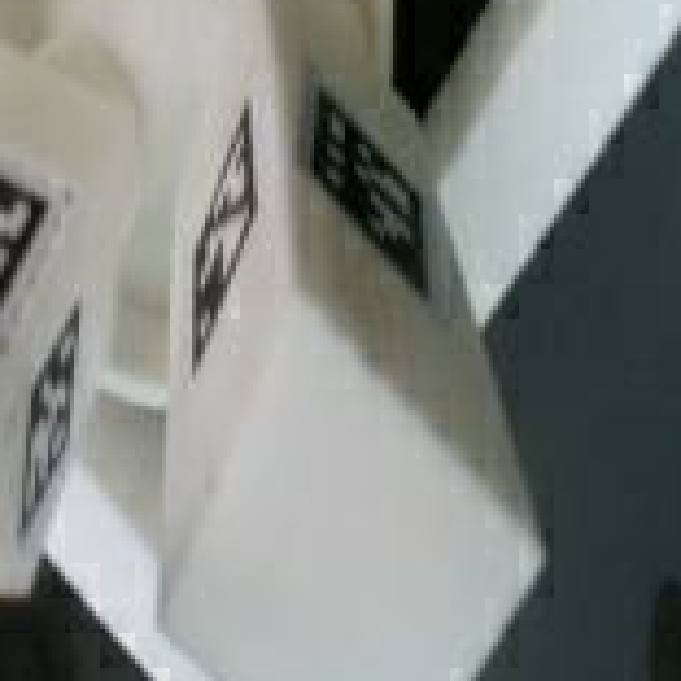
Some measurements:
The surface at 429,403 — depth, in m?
The surface at 429,403 sits about 0.08 m away.
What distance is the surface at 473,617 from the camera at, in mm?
It's about 86 mm away.
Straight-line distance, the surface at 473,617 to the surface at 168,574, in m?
Just about 0.04 m.
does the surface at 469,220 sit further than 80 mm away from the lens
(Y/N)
Y
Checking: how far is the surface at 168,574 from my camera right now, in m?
Depth: 0.09 m.
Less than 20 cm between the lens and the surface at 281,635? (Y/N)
Y
